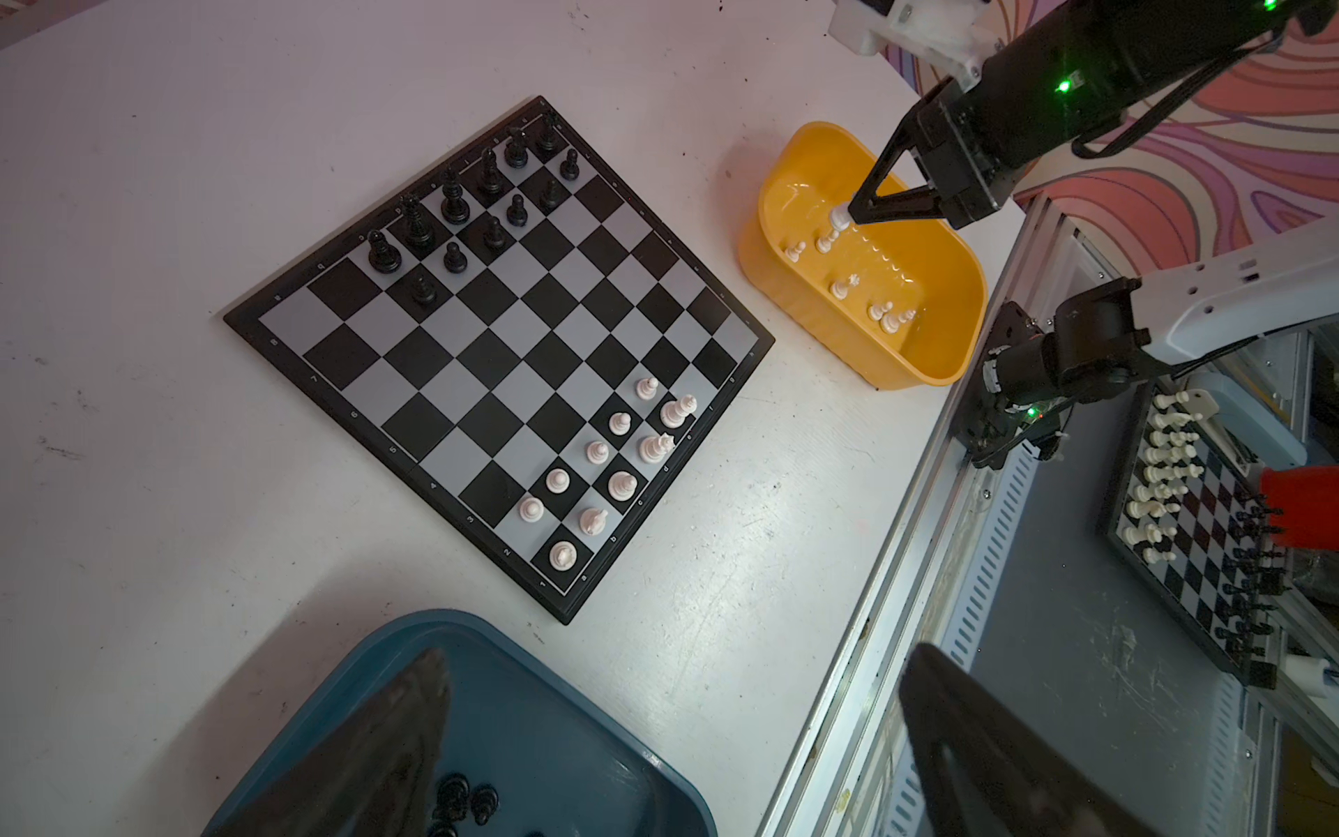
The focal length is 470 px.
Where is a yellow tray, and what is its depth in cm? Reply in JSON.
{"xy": [913, 263], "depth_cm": 50.5}
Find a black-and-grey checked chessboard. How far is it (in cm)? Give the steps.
Pixel: (476, 385)
Opposite edges: (379, 206), (677, 474)
Size in pixels = sqrt((677 - 379)^2 + (474 - 206)^2) = 401 px
Real size: about 28.5 cm
Distance = focal length * real size / size in pixels = 470 * 28.5 / 401 = 33.4 cm
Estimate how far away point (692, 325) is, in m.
0.400
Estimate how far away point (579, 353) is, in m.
0.362
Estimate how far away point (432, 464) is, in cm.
31.2
